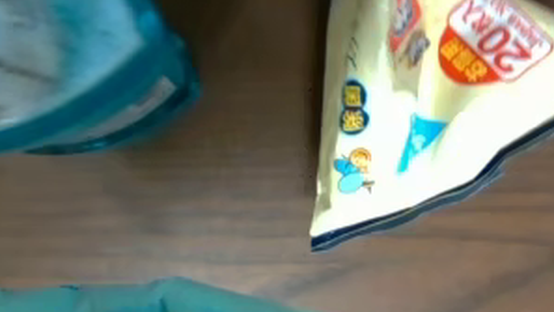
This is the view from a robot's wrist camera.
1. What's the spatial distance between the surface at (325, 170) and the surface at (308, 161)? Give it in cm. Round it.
The distance is about 3 cm.
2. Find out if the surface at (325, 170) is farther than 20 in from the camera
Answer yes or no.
no
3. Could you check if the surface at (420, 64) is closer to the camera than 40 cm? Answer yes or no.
yes
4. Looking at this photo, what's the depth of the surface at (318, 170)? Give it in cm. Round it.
Its depth is about 27 cm.
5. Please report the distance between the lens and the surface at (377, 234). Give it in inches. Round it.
Close to 11 in.
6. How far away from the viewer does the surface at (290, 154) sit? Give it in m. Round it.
Roughly 0.27 m.
